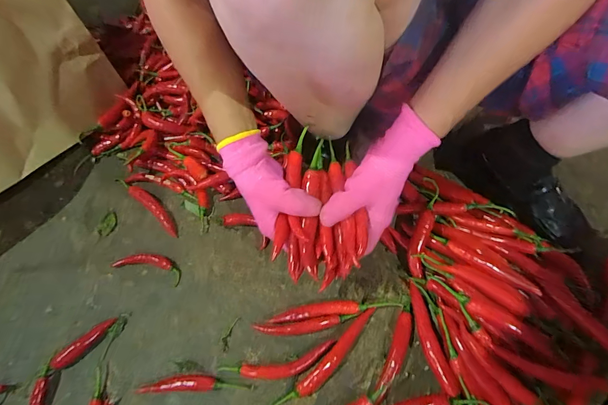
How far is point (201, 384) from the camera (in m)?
0.425
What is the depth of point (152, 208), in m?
0.543
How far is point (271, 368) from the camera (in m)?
0.435
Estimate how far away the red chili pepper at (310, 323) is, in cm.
46.4
